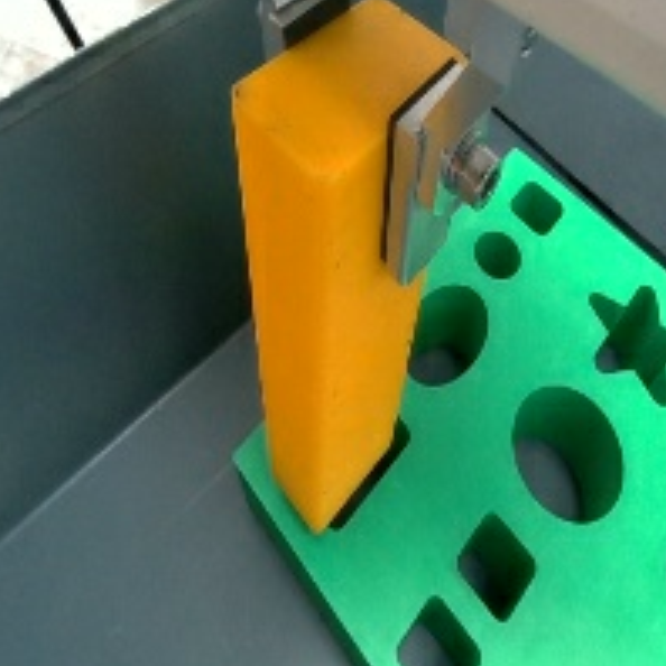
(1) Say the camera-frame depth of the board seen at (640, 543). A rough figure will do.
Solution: 24 centimetres
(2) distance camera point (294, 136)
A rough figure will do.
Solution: 11 centimetres
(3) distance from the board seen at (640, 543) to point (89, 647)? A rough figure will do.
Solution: 26 centimetres
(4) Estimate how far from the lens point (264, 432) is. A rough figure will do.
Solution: 26 centimetres
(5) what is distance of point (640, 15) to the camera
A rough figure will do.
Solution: 6 centimetres
